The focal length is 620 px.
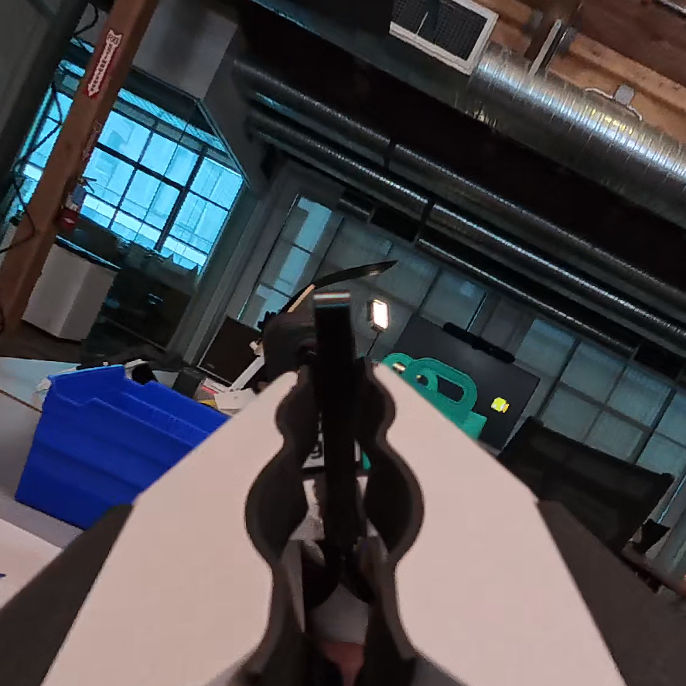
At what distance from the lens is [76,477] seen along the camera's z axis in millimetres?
468

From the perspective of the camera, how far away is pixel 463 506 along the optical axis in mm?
92

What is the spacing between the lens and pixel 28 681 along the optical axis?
6.3 centimetres

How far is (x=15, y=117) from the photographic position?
748mm

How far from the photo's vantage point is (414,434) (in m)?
0.110

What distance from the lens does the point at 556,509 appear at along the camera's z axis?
0.092 metres

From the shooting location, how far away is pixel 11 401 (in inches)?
27.94

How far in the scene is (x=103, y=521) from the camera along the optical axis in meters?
0.089
